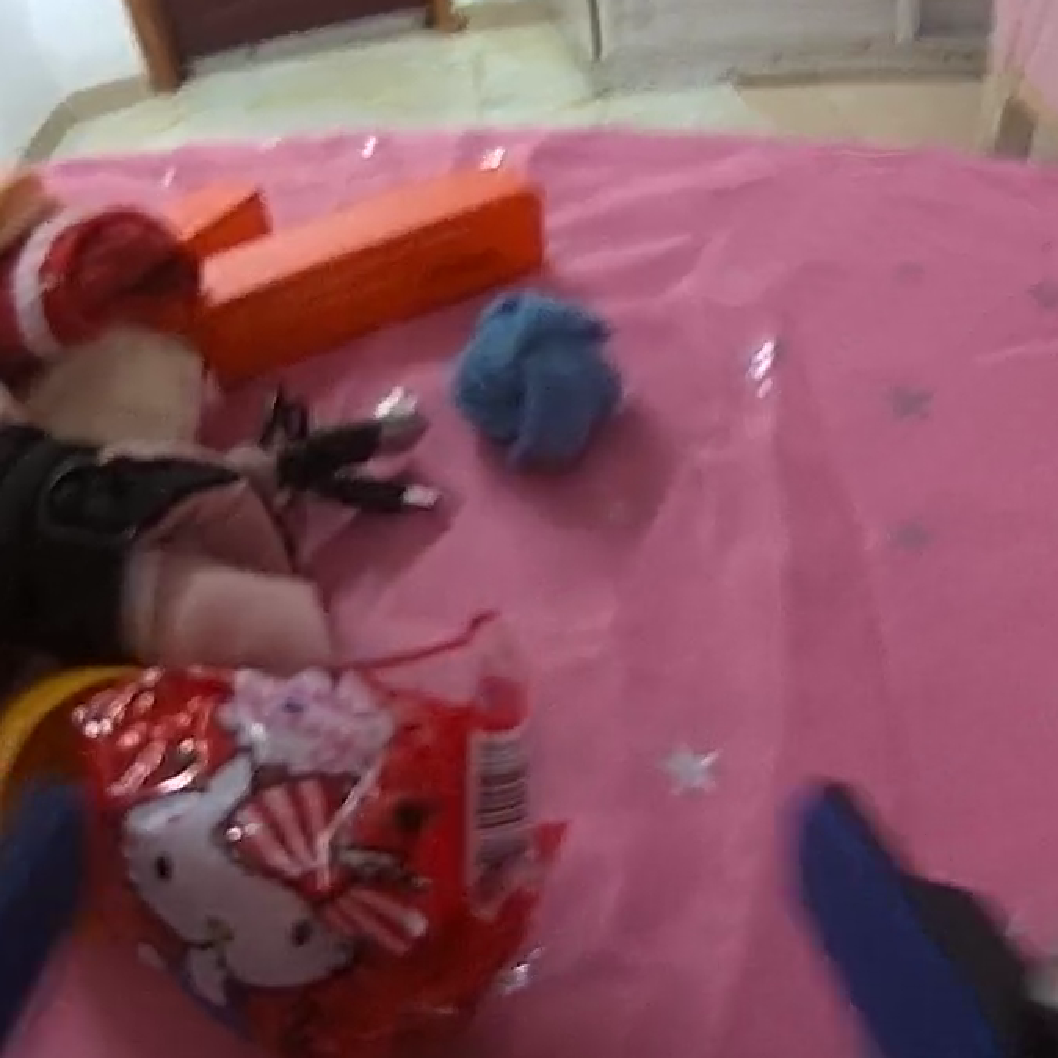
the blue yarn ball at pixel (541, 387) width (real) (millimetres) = 32
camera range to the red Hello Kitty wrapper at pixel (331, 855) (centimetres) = 11.0
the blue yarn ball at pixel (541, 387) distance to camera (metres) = 0.184
